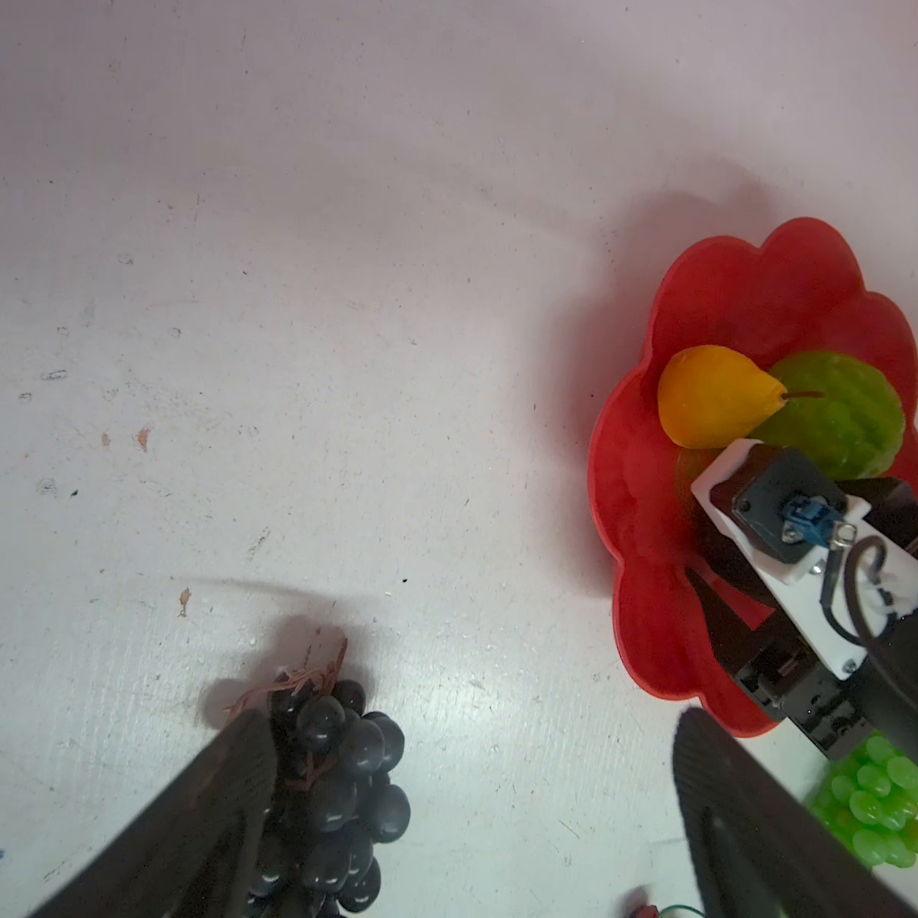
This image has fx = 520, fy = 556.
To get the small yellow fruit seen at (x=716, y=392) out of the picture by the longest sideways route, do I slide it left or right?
Left

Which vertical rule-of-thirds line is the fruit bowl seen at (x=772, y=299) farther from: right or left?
Left

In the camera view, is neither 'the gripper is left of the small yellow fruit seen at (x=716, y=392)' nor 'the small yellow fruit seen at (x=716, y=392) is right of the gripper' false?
Yes

